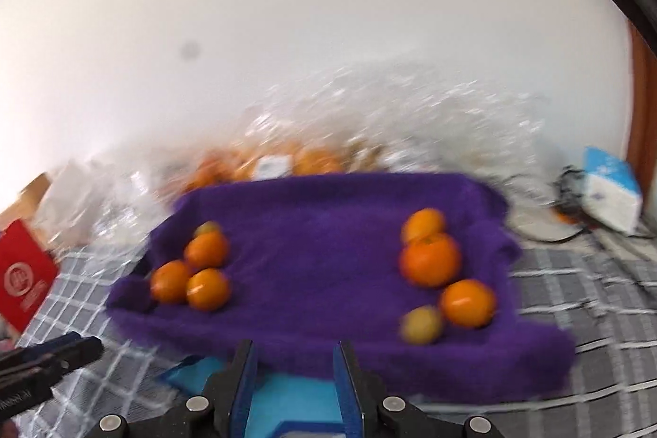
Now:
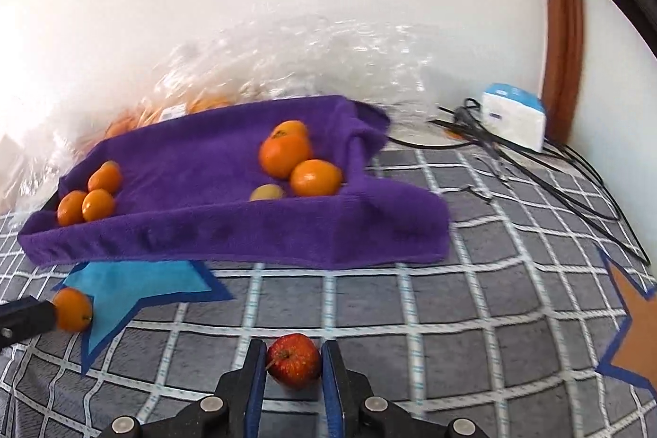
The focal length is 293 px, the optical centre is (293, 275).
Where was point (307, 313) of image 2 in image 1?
out of view
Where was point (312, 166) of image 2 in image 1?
[467, 290]
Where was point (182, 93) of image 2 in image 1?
[280, 141]
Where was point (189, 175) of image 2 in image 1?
[313, 261]
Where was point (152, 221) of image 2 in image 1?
[305, 350]
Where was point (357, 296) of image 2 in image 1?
hidden
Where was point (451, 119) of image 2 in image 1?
[556, 195]
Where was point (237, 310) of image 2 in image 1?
out of view
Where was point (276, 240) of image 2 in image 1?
[439, 381]
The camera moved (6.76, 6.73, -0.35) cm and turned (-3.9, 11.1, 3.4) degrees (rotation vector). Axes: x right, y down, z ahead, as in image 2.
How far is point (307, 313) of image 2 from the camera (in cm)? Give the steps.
Same point in image 1: out of view, so can't triangulate
Depth ≈ 15.2 cm
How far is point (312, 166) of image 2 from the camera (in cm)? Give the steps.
Same point in image 1: (467, 290)
Lens distortion: too large to triangulate
Depth ≈ 19.0 cm
